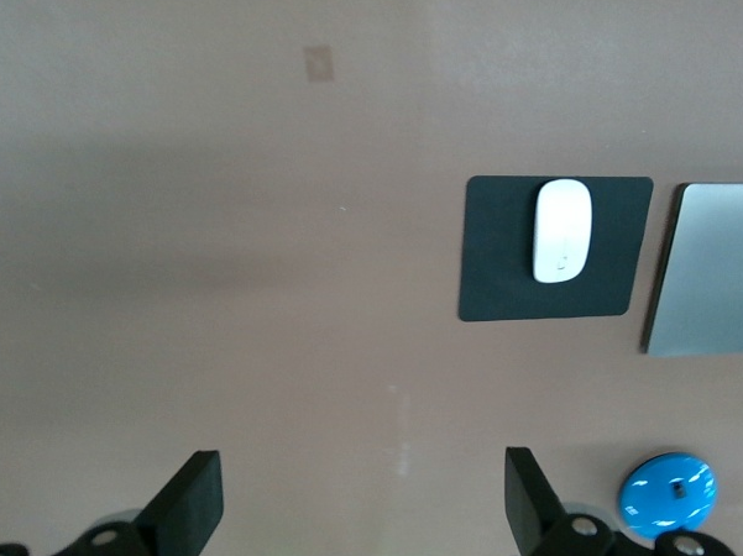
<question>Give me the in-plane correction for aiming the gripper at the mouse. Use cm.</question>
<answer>Shift it 18.0 centimetres right and 10.1 centimetres up.</answer>
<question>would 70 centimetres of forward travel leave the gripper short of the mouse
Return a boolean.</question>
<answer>false</answer>
